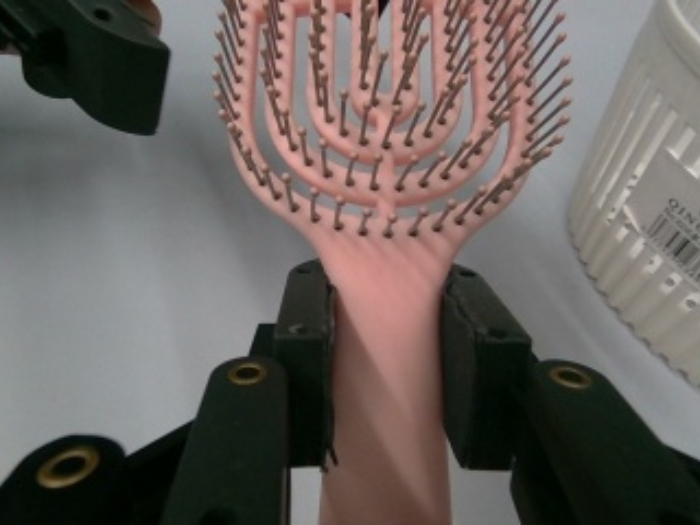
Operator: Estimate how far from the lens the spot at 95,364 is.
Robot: about 19.0cm
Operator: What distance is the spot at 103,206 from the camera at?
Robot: about 23.8cm
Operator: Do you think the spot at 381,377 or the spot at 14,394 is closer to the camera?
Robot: the spot at 381,377
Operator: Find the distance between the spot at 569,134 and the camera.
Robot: about 25.4cm
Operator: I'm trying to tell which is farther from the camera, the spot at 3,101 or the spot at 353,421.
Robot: the spot at 3,101
